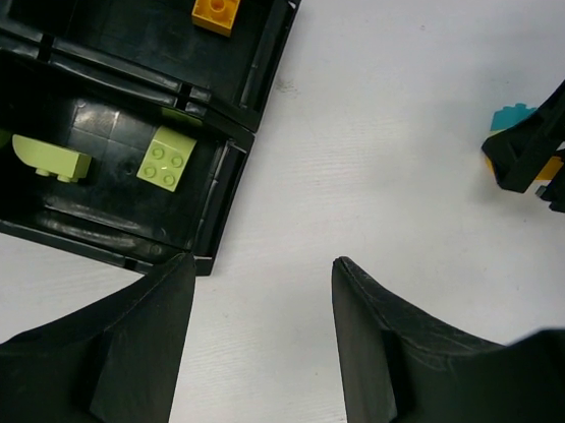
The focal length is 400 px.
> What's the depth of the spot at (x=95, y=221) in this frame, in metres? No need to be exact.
about 0.33 meters
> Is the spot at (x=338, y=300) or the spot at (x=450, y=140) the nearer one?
the spot at (x=338, y=300)
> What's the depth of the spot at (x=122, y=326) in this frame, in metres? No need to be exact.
about 0.08 meters
